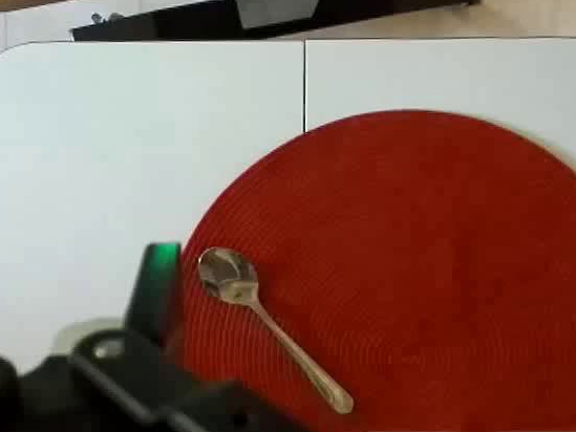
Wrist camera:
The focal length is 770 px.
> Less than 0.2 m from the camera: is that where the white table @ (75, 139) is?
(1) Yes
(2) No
(2)
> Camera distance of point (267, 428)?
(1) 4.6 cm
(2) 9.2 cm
(2)
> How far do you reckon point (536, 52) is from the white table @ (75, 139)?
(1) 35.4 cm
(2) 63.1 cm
(1)
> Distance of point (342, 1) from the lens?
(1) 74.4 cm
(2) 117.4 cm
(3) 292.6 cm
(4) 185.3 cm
(2)
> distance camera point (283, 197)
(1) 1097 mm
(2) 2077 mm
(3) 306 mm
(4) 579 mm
(4)
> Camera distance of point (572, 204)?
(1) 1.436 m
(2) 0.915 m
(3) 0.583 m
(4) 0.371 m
(3)
